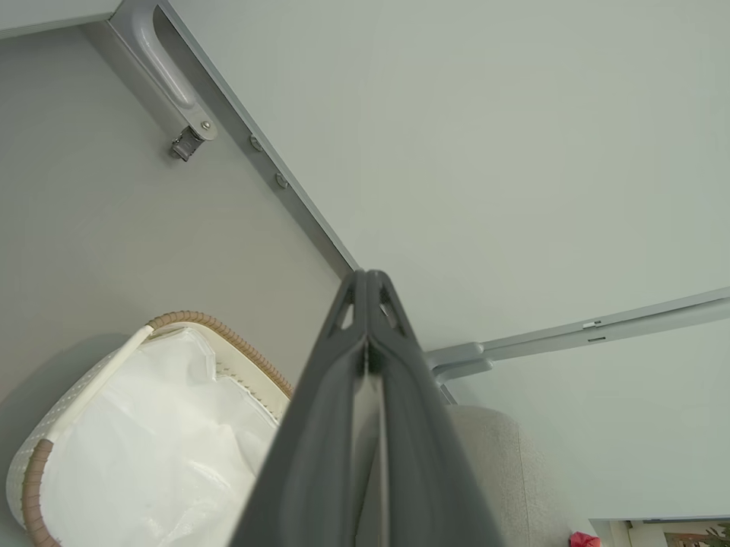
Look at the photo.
1. how far is the spot at pixel (383, 221) from the spot at pixel (164, 216) in real life
A rough figure will do.
40cm
2. Give me the range from the camera to the spot at pixel (164, 216). A rough figure will do.
56cm
3. From the camera, how far is the spot at pixel (332, 138)? A rough figure will do.
66cm
4. Length of the straight line joining the spot at pixel (332, 138) and the spot at pixel (685, 275)? A rough figure will do.
69cm
5. how far the spot at pixel (496, 406) from the spot at pixel (17, 489)
A rough figure will do.
105cm
6. Depth comparison between the spot at pixel (496, 406) and the spot at pixel (419, 210): which is farther?
the spot at pixel (496, 406)
7. Need depth of the spot at pixel (685, 275) from the camera. A rough figure will do.
68cm
